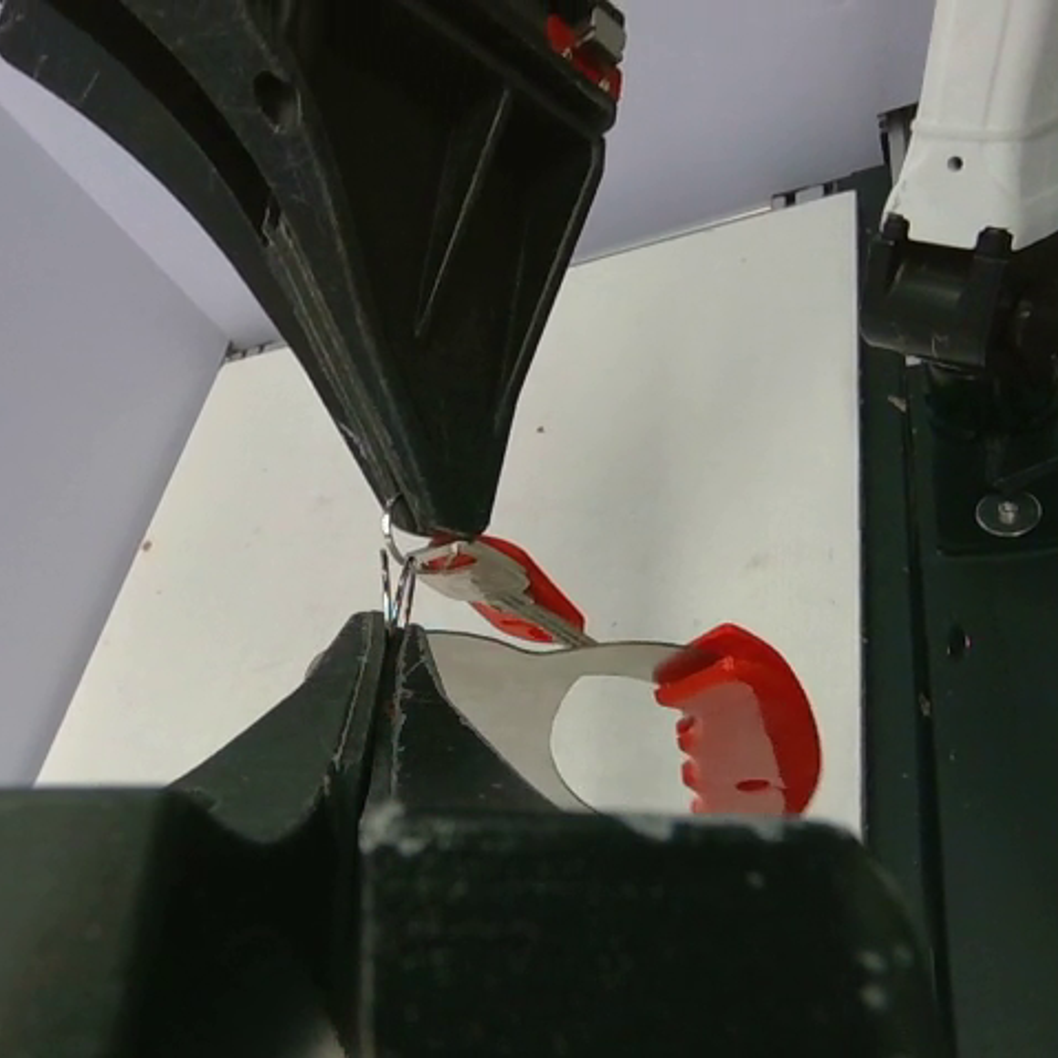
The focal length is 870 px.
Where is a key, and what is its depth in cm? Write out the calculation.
Pixel: (487, 573)
Edges: (490, 621), (529, 556)
Size in the image = √((529 - 490)² + (621 - 556)²) = 76 px
Actual size ≈ 1.6 cm
Depth = focal length × actual size / size in the image = 870 × 1.6 / 76 = 18.3 cm
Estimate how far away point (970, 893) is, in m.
0.39
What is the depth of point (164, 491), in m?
0.96
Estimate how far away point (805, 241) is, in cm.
66.2
